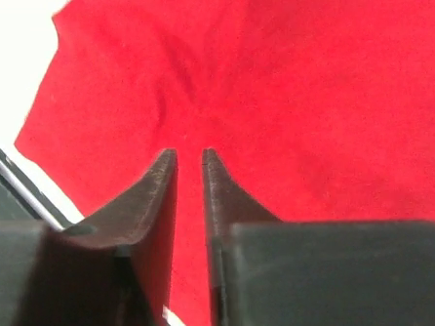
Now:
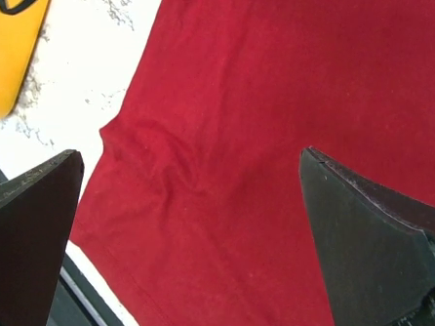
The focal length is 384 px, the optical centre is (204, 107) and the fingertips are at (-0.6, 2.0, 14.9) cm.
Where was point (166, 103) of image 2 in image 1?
out of view
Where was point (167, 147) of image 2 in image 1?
[158, 50]
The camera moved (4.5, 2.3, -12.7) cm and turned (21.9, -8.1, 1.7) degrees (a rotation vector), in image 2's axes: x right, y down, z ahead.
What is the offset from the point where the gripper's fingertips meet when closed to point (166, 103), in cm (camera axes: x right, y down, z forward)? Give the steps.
Match in image 1: out of view, so can't triangulate
Depth: about 41.1 cm
Right of the camera = (x - centre x) * depth / focal length = (166 - 204) * 41.1 / 384 = -4.1 cm
Down from the camera = (y - centre y) * depth / focal length = (103 - 107) * 41.1 / 384 = -0.4 cm
Offset = (right, down, depth) - fingertips = (-4.1, -0.4, 41.1) - (-0.6, 2.0, 14.9) = (-3.5, -2.4, 26.2) cm
Between the fingers? no
